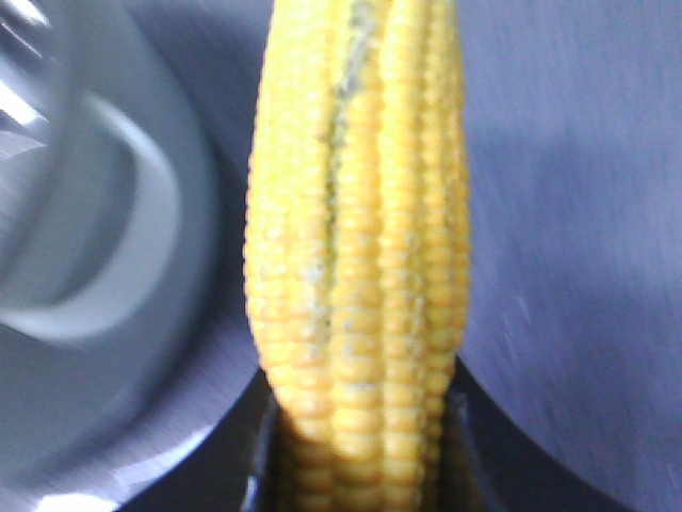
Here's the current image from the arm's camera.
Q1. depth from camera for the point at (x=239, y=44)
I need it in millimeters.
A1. Approximately 337 millimeters

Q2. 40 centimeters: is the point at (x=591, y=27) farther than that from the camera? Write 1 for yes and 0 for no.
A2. 0

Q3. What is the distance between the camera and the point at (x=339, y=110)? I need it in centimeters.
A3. Approximately 8.0 centimeters

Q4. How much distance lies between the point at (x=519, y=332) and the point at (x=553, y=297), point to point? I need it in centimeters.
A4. Approximately 2.5 centimeters

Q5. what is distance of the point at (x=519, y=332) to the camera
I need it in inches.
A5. Approximately 10.3 inches

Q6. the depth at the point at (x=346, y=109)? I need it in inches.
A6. Approximately 3.1 inches

